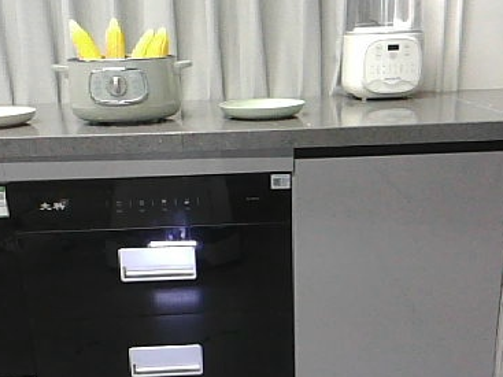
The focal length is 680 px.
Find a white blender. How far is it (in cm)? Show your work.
Location: (384, 14)
Edges: (346, 32), (421, 32)
Size in pixels = 421 - 346 = 75 px
Actual size ≈ 19.1 cm
Distance from the camera = focal length × actual size / size in pixels = 680 × 19.1 / 75 = 173.2 cm
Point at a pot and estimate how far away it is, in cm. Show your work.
Location: (110, 89)
Edges: (69, 91), (180, 88)
Size in pixels = √((180 - 69)² + (91 - 88)²) = 111 px
Actual size ≈ 23.5 cm
Distance from the camera = focal length × actual size / size in pixels = 680 × 23.5 / 111 = 144.0 cm
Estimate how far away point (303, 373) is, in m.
1.570
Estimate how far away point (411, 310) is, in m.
1.521
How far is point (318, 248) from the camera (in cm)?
145.9
